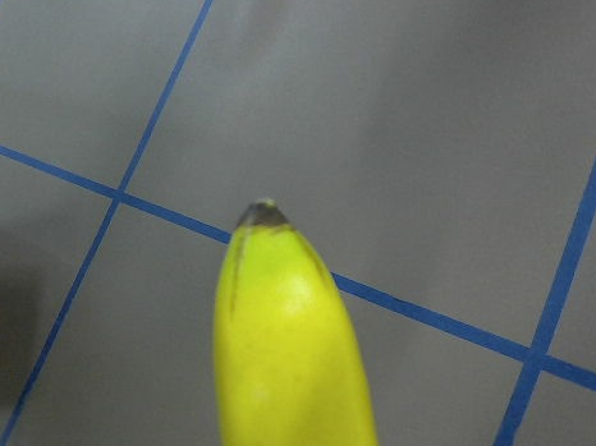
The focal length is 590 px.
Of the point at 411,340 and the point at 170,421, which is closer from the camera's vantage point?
the point at 411,340

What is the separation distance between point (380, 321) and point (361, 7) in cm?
27.6

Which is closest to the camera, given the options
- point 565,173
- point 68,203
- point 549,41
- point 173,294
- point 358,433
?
point 358,433

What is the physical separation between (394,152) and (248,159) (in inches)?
5.25

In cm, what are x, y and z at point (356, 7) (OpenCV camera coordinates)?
(5.1, -18.9, 52.3)

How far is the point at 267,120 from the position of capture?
52.7 cm

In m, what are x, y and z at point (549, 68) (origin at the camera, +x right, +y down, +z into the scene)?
(0.177, -0.109, 0.430)

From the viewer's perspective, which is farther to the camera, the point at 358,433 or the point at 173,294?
the point at 173,294

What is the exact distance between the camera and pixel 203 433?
0.46 m

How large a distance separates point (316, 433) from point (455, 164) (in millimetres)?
343

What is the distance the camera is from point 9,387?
56.6cm

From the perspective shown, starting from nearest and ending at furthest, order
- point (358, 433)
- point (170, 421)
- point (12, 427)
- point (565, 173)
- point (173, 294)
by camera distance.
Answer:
point (358, 433), point (565, 173), point (170, 421), point (173, 294), point (12, 427)

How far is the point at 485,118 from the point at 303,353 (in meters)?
0.35

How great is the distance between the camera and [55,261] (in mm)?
593

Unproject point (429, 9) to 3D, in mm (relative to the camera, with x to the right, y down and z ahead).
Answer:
(106, -173, 489)

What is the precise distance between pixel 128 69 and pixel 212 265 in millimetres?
268

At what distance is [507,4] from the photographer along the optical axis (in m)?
0.46

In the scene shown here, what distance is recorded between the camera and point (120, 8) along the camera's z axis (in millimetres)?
676

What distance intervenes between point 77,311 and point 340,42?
351 mm

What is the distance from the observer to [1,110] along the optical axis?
2.372ft

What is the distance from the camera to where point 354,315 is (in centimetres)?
43.5

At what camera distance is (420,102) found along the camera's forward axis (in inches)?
18.37

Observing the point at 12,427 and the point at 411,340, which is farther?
the point at 12,427
